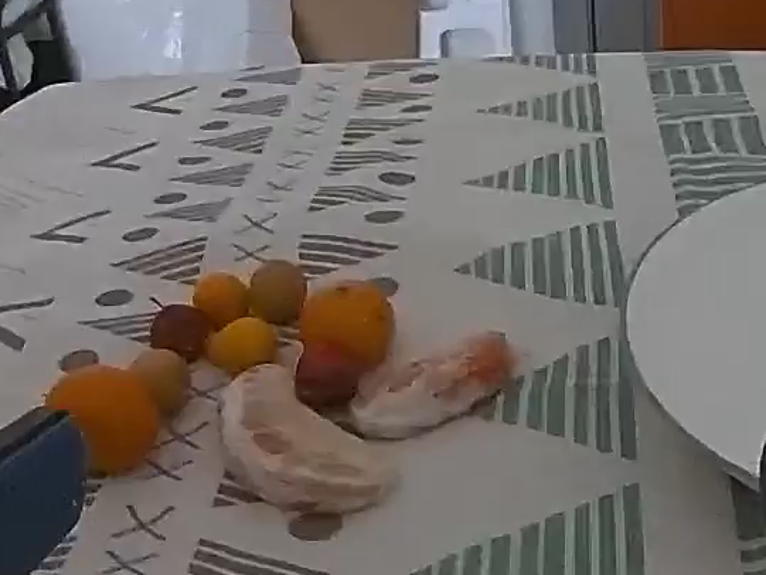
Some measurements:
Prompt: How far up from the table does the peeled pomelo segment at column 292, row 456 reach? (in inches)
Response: ~0.7 in

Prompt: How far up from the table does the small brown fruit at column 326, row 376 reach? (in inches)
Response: ~0.8 in

